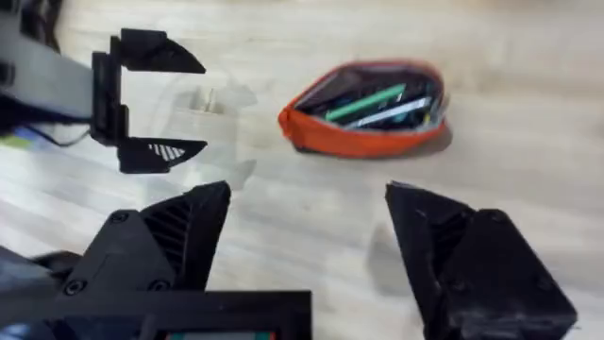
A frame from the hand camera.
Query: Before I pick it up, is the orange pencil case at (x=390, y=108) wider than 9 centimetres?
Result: Yes.
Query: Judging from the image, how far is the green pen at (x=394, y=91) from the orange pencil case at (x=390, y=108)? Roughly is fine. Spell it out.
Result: Two centimetres.
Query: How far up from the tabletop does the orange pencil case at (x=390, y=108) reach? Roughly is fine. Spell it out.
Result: Ten centimetres.
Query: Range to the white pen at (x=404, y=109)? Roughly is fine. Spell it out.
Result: Forty-five centimetres.
